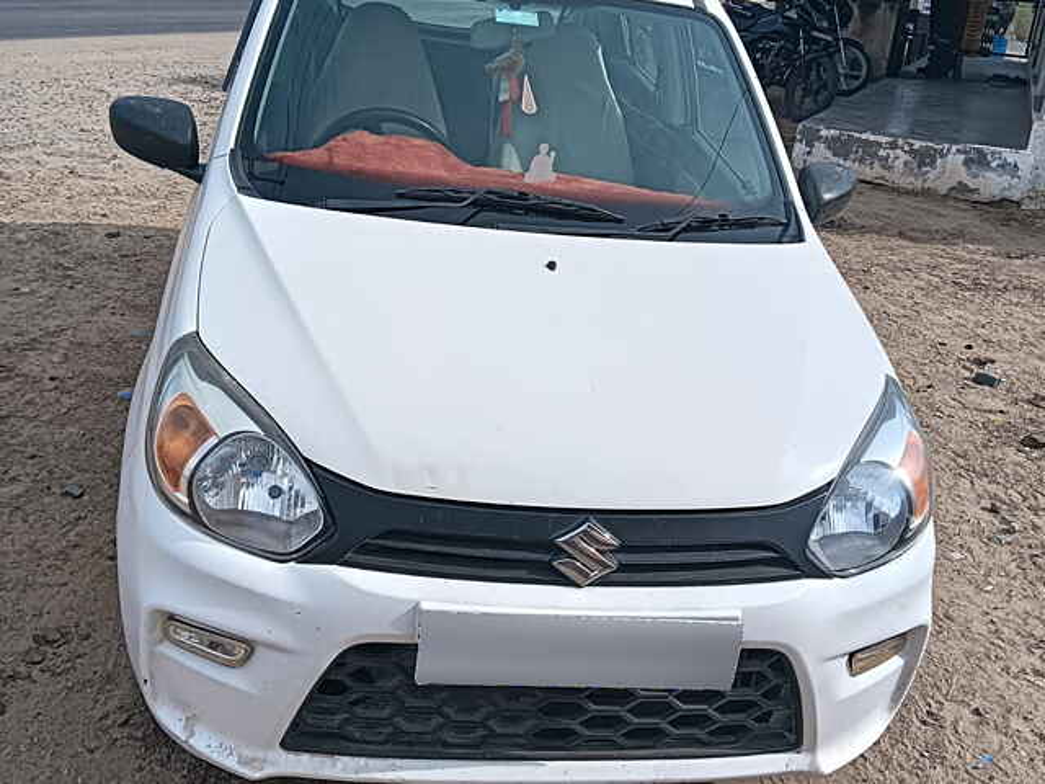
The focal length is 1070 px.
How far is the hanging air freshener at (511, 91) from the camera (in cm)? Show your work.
Opposite edges: (516, 32), (505, 137)
Real span ≈ 29.7 cm
Span in pixels = √((516 − 505)² + (137 − 32)²) = 106 px
Distance from the camera = focal length × real span / span in pixels = 1070 × 29.7 / 106 = 299.8 cm
